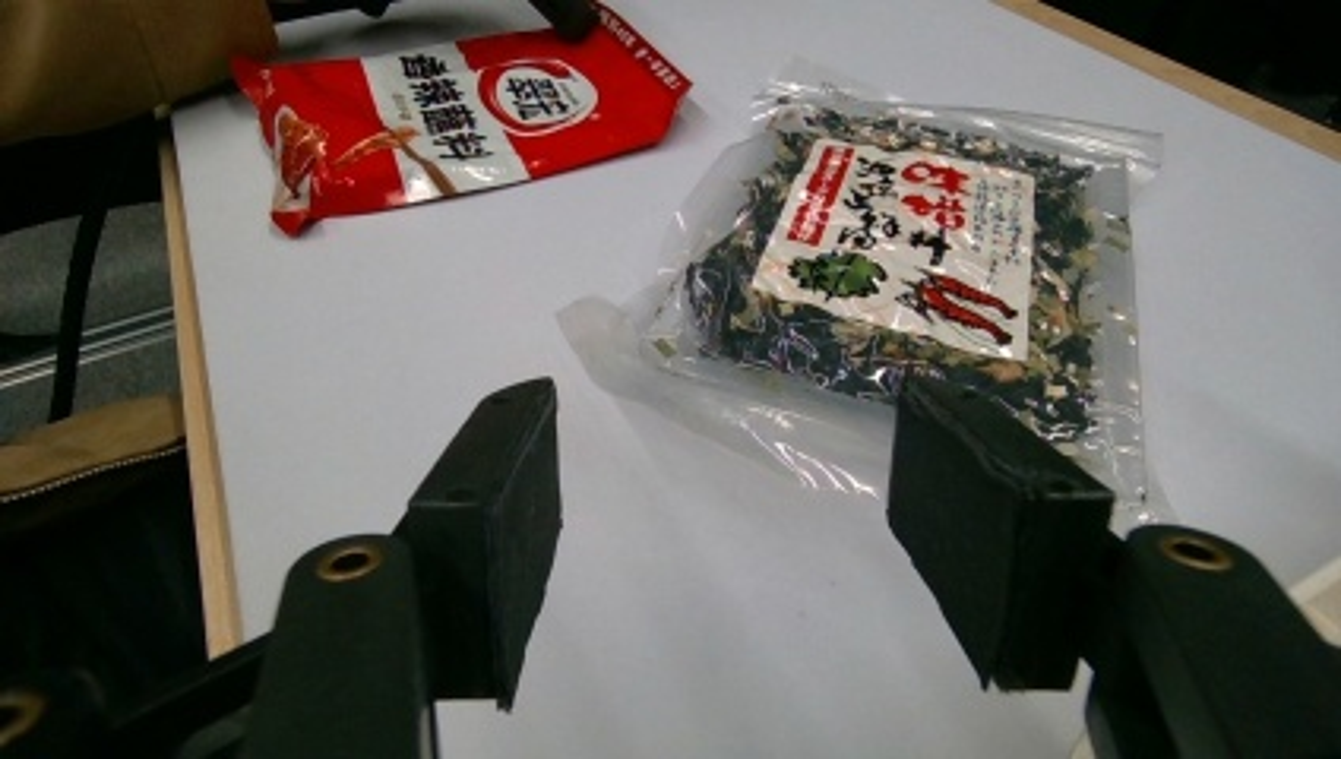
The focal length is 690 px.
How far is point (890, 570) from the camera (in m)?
0.20
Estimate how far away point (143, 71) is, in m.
0.36
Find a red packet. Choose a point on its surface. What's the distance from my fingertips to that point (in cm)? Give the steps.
Where the fingertips would meet: at (723, 420), depth: about 11.2 cm
Red packet: at (450, 118), depth: about 35.9 cm
Forward = object depth - fingertip depth = 35.9 - 11.2 = 24.7 cm
Right of the fingertips: about -12.3 cm
Down from the fingertips: about -14.3 cm
Distance = sqrt(forward^2 + right^2 + down^2) = sqrt(24.7^2 + (-12.3)^2 + (-14.3)^2) = 31.1 cm
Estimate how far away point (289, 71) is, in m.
0.38
